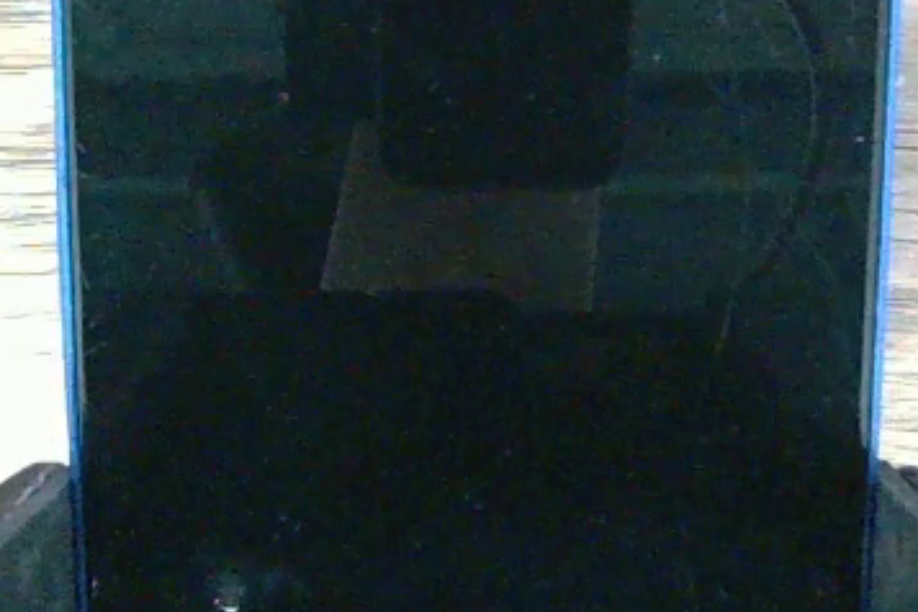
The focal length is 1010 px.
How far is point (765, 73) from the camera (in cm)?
8.5
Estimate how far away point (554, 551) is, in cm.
8.7
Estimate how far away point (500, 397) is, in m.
0.086
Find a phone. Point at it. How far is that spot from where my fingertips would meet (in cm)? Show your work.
Where the fingertips would meet: at (474, 529), depth ~ 9.5 cm
Phone: at (477, 11), depth ~ 8.4 cm
Forward = object depth - fingertip depth = 8.4 - 9.5 = -1.1 cm
Right of the fingertips ~ 0.0 cm
Down from the fingertips ~ -4.7 cm
Total distance = sqrt(forward**2 + right**2 + down**2) = sqrt((-1.1)**2 + 0.0**2 + (-4.7)**2) = 4.8 cm
